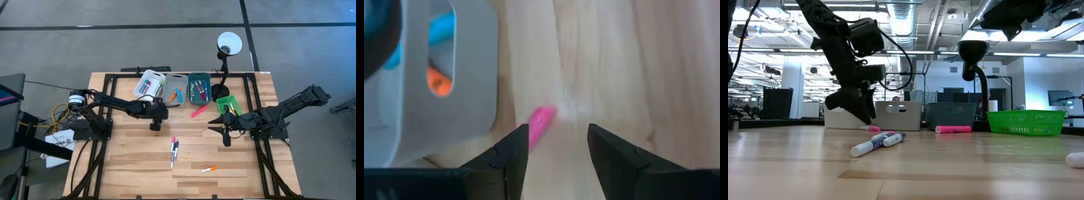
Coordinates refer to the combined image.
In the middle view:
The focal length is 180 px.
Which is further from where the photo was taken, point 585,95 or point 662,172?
point 585,95

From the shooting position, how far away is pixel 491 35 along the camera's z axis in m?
0.151

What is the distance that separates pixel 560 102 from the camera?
139mm

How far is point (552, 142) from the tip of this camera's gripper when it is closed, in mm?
34

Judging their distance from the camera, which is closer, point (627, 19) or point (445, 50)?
point (627, 19)

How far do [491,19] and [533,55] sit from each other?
4.8cm

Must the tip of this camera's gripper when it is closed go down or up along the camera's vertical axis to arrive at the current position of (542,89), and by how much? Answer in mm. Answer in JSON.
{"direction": "up", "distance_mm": 29}

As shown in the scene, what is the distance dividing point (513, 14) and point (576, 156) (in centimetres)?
13.1

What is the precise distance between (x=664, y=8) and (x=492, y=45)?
0.416 ft

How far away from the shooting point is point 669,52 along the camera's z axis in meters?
0.112

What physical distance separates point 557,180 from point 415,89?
4.38 inches

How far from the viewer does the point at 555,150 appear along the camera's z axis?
5.48 inches

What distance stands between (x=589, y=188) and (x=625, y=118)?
0.056 metres

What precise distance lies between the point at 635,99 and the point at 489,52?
0.116m

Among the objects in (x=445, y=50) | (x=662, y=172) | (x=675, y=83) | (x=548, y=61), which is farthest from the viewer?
(x=445, y=50)

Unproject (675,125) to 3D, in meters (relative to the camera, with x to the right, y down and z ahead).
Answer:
(0.081, 0.014, 0.110)

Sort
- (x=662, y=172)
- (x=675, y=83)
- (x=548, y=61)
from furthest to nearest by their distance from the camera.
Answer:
(x=548, y=61)
(x=675, y=83)
(x=662, y=172)

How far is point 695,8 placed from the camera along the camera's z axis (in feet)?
0.353

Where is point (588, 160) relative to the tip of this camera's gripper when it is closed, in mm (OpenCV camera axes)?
(22, 23, 20)

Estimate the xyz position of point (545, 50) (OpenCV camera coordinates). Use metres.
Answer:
(0.002, -0.041, 0.145)

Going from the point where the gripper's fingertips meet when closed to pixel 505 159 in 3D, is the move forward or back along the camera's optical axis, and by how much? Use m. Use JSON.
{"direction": "back", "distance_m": 0.046}

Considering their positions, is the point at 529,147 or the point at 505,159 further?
the point at 529,147

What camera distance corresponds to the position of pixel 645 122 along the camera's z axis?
0.381ft

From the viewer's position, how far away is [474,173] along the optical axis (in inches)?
1.53

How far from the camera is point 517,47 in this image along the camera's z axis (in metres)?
0.156

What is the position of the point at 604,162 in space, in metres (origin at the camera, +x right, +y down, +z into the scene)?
(0.029, 0.028, 0.084)

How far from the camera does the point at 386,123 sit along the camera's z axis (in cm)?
22.3
